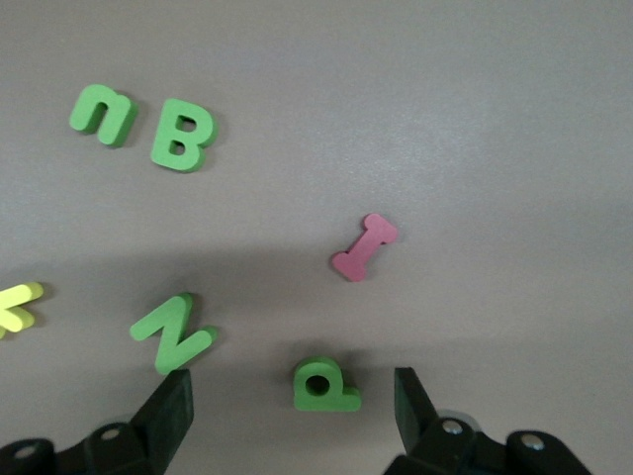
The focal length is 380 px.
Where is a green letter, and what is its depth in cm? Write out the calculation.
Position in the image: (106, 108)
Edge pixels: (77, 101), (129, 127)
Apparent size = √((129 - 77)² + (127 - 101)²) = 58 px
Physical size ≈ 2.5 cm
Depth = focal length × physical size / apparent size = 380 × 2.5 / 58 = 16.4 cm
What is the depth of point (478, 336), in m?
0.187
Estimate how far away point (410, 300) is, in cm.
18.6
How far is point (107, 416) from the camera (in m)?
0.191
